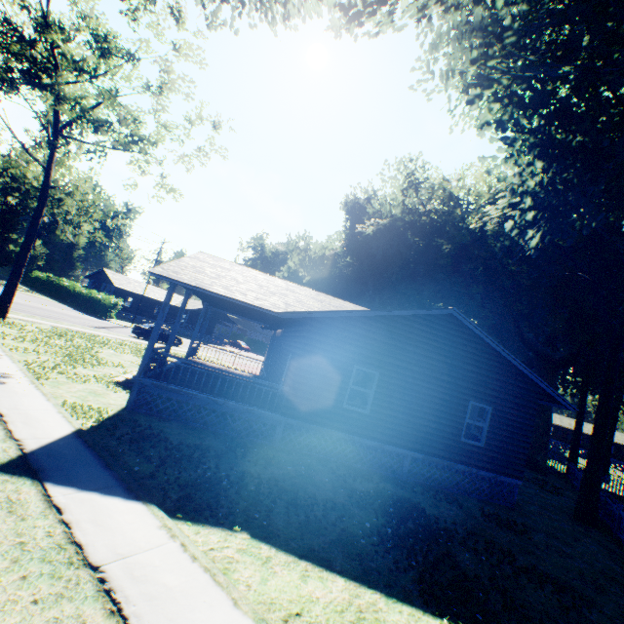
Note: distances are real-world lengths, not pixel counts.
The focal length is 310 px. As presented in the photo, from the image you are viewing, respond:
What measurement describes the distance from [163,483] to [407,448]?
8.66 meters

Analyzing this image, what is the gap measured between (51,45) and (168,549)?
2293cm

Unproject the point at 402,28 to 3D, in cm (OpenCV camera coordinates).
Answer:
(467, -1467, 1616)

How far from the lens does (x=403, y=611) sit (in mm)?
4980

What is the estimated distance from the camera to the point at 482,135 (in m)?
13.0

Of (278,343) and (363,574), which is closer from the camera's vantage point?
(363,574)

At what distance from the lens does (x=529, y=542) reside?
9.45 meters

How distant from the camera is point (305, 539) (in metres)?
6.10

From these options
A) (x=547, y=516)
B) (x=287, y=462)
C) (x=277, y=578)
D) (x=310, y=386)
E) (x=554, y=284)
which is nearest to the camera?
(x=277, y=578)

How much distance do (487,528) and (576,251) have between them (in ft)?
51.0

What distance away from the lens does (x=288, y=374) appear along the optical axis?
40.9ft

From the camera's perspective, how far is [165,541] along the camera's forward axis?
4777 mm

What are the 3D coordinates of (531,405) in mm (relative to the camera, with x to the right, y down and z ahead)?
(9122, 3863, 12945)

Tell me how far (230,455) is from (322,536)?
370cm

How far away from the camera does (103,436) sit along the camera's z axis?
7.80 m

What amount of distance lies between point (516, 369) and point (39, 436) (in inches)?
613

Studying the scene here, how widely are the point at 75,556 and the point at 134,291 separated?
51724mm

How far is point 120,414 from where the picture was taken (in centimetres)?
938

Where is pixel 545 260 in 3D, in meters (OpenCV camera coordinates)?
(15.58, -3.41, 20.81)

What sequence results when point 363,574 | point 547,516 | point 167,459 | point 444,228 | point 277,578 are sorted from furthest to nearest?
point 444,228
point 547,516
point 167,459
point 363,574
point 277,578

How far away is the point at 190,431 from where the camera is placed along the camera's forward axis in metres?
9.95

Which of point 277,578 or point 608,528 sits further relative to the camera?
point 608,528

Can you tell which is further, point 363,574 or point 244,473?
point 244,473
